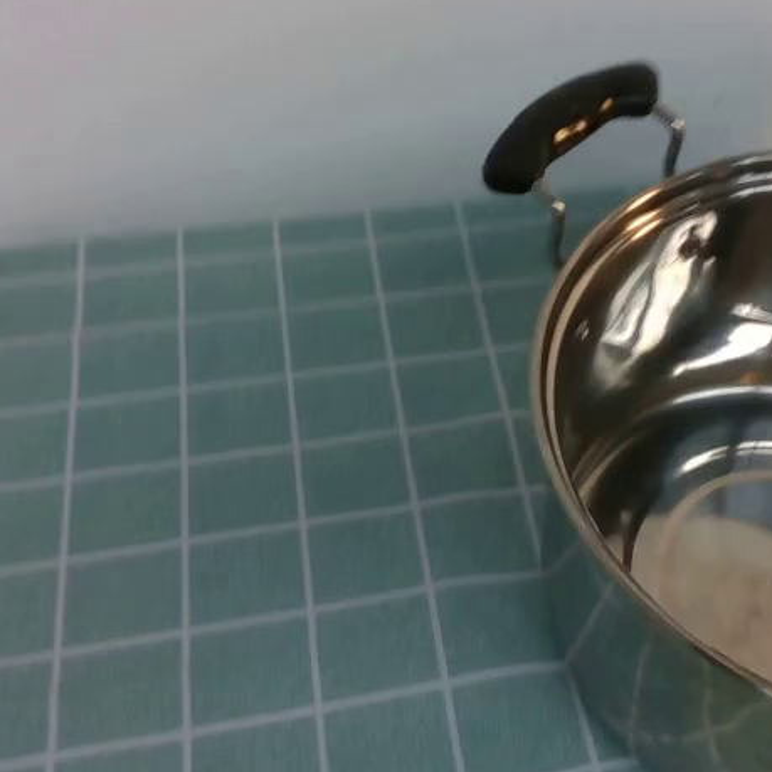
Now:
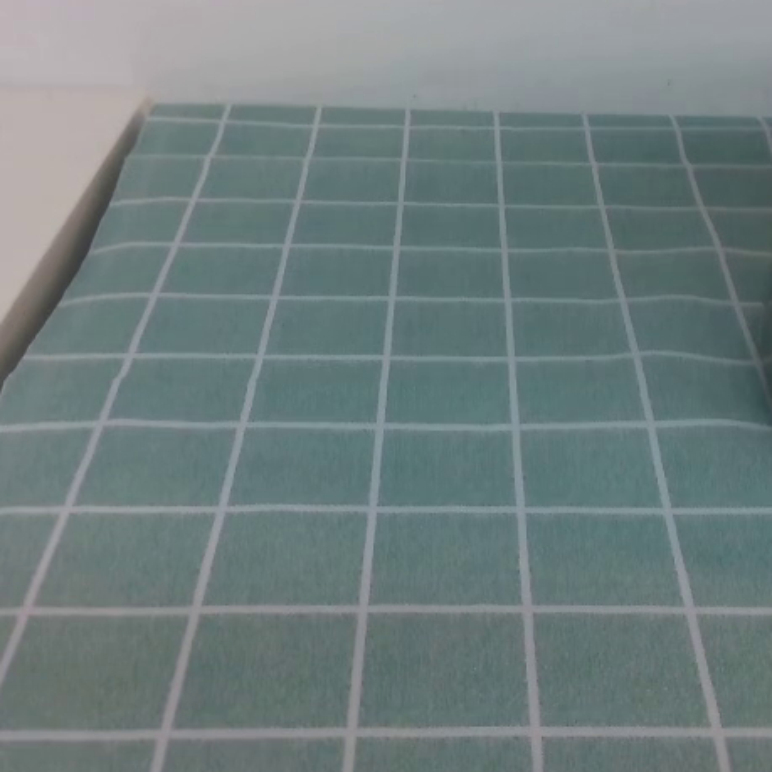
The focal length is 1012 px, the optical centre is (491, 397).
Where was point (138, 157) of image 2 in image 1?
out of view
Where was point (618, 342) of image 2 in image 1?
[412, 569]
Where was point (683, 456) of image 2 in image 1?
[477, 719]
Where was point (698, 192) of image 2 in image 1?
[486, 327]
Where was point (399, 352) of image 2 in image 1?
[197, 619]
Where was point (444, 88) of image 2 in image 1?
[216, 205]
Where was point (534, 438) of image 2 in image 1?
[336, 720]
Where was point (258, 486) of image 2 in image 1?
out of view
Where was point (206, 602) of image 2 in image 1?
out of view
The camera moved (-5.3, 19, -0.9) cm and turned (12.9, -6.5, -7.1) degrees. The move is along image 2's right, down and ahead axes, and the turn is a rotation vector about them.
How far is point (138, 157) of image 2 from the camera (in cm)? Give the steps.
Match in image 1: out of view, so can't triangulate
Depth by eye ≈ 53.4 cm
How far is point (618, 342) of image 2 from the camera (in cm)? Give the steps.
Match in image 1: (412, 569)
Lens distortion: small
Corrected for the turn = (412, 569) rotated by (-12.9, 6.5, 7.1) degrees = (489, 811)
Parallax in y = 811 − 342 = 469 px
Pixels from centre = 811 − 397 = 414 px
Depth = (focal length × move down − pixels from centre × move ahead) ÷ parallax = (1012 × 19 − 414 × (-0.9)) ÷ 469 = (19228 − (-372.6)) ÷ 469 = 19600.6 ÷ 469 = 41.8 cm
